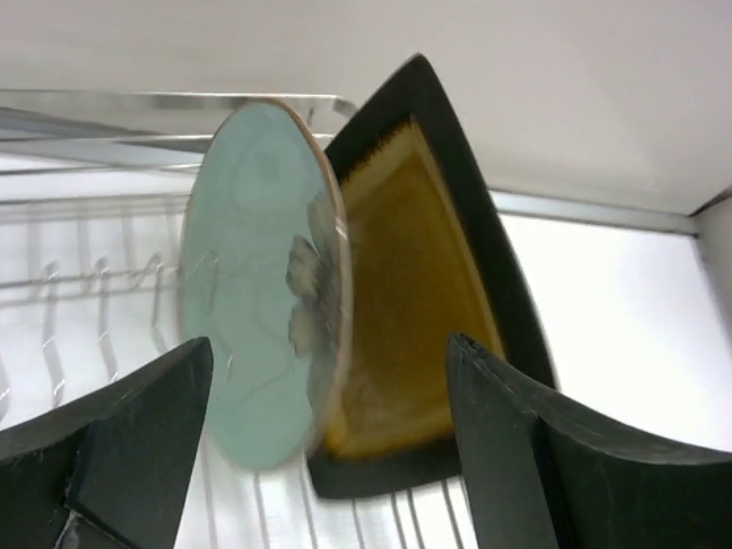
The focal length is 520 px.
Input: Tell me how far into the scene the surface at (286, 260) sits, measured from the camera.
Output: Its depth is about 0.253 m.
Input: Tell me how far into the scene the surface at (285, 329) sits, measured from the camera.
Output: Its depth is about 0.256 m.
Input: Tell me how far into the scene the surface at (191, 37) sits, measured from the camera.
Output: Its depth is about 0.363 m.
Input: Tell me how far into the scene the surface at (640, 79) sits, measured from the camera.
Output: Its depth is about 0.436 m.
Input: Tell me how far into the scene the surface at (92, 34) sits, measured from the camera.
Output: Its depth is about 0.353 m.
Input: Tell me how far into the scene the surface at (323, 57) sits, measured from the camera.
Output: Its depth is about 0.389 m.
